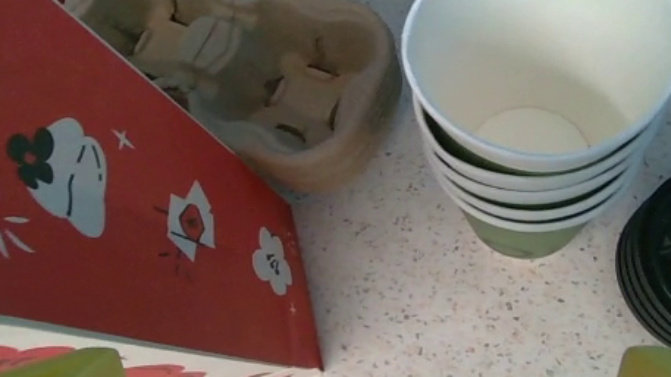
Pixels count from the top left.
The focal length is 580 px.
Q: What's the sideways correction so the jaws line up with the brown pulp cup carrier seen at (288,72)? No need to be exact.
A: 2 inches to the left
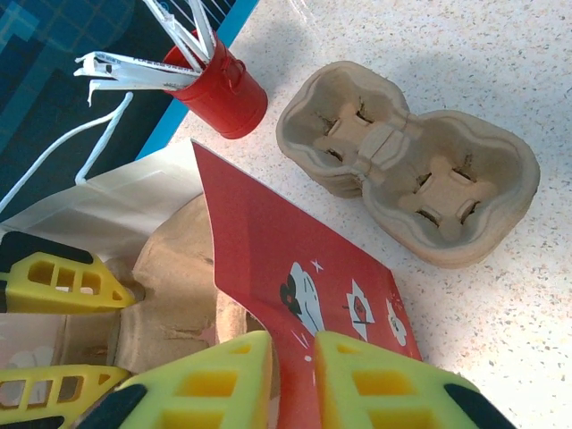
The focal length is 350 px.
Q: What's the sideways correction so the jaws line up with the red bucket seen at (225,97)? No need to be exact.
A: 3 inches to the left
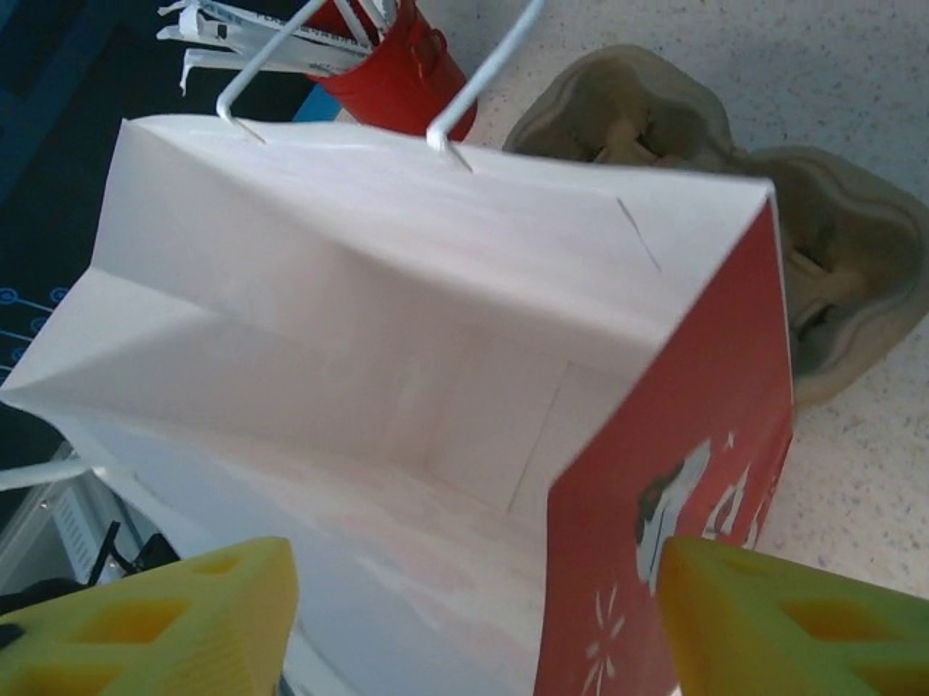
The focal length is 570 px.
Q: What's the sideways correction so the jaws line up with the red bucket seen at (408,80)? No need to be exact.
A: 2 inches to the left
